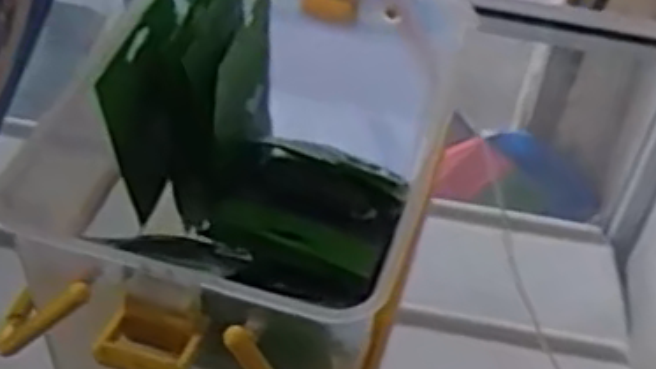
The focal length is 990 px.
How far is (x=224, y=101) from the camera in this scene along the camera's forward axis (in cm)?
56.0

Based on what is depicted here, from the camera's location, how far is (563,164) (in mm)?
1675

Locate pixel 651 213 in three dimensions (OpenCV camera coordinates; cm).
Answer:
(32.6, 2.9, 99.0)

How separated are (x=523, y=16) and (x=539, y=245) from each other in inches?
10.16

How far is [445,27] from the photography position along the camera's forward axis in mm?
803

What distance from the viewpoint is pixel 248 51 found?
1.835 feet

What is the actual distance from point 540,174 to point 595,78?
0.212m

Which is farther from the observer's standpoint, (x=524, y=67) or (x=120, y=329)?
(x=524, y=67)

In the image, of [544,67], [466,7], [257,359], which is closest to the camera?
[257,359]

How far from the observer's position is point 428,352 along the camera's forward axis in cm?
85.4

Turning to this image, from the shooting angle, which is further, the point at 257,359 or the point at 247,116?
the point at 247,116

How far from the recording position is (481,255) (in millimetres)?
970

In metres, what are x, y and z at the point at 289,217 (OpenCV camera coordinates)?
(-0.023, 0.019, 0.583)

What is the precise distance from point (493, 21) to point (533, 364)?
299 millimetres

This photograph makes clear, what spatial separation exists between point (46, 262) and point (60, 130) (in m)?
0.101

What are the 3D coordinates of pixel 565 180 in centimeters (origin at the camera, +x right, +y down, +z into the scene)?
(40.5, -0.8, 167.8)

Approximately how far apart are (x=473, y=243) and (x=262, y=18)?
1.526ft

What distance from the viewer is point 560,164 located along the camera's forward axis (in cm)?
168.0

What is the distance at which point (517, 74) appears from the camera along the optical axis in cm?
165.1

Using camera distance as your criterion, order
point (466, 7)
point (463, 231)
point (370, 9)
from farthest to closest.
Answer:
1. point (463, 231)
2. point (466, 7)
3. point (370, 9)

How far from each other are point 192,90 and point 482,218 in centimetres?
51.0

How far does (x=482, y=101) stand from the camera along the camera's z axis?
1.716 metres

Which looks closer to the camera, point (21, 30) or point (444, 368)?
point (21, 30)
